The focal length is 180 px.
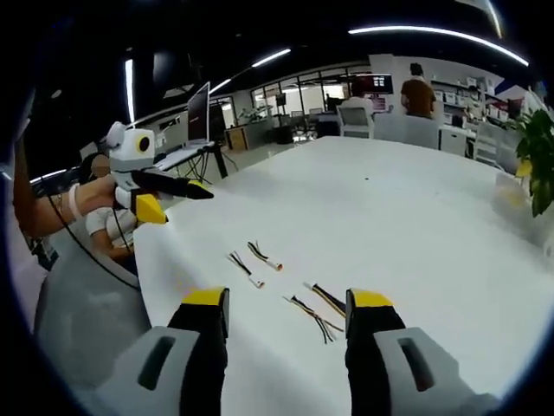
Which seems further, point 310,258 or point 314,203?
point 314,203

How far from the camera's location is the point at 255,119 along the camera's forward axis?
500.9 centimetres

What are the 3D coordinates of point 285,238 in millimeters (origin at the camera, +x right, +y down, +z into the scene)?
(3, 50, 325)

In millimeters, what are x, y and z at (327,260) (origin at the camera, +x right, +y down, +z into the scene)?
(67, 75, 263)

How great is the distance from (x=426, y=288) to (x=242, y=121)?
5.79 metres

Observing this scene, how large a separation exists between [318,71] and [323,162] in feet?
18.82

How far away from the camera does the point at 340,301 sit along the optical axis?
0.657ft

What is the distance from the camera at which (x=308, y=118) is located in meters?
4.84

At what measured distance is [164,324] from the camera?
0.622 ft

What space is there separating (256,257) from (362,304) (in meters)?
0.23

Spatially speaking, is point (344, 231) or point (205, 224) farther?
point (205, 224)

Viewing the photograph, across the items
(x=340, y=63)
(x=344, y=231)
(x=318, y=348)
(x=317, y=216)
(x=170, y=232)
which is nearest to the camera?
(x=318, y=348)

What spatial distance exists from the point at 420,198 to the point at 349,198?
0.607 ft

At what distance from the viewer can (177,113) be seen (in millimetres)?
4611

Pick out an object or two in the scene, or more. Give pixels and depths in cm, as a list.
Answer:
- laptop [197, 116]: 63.2 cm

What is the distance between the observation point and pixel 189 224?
1.418 ft

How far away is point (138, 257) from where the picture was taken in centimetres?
33.8

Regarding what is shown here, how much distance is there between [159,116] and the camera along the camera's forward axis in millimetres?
4303
